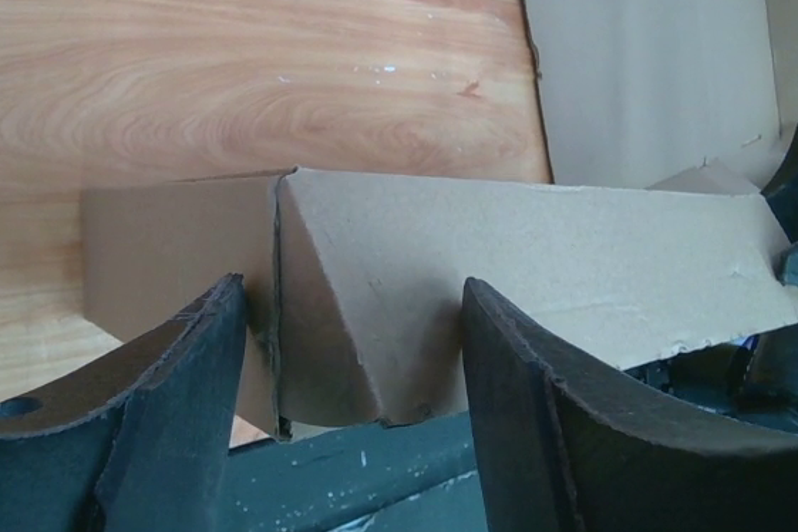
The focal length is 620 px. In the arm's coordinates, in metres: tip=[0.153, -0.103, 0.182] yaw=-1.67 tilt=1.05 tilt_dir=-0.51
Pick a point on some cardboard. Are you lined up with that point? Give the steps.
Cardboard: at (637, 266)
Going straight down, the gripper lands at: (352, 286)
Error right in the picture ≈ 0.105 m
Error up in the picture ≈ 0.003 m
Picture right, in the arm's axes = (cos(yaw), sin(yaw)) = (cos(-1.67), sin(-1.67)) = (-0.099, -0.995)
Picture up, in the arm's axes = (-sin(yaw), cos(yaw)) = (0.995, -0.099)
Move = error right × picture right + error up × picture up = 0.105 × (-0.099, -0.995) + 0.003 × (0.995, -0.099) = (-0.007, -0.105) m
New position = tip + move = (0.153, -0.103) + (-0.007, -0.105) = (0.146, -0.208) m
Distance to move = √((-0.007)² + (-0.105)²) = 0.105 m
Lined up (within 0.02 m)? 0.105 ≥ 0.02, so no
